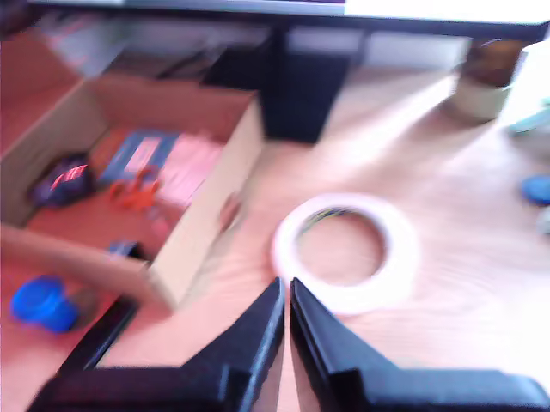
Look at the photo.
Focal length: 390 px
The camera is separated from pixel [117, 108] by 17.9 inches.
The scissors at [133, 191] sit 16.0 inches from the camera.
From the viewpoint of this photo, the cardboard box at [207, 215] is 13.0 inches away.
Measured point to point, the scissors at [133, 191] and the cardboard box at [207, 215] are 4.8 inches apart.
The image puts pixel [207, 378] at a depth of 2.2 inches.
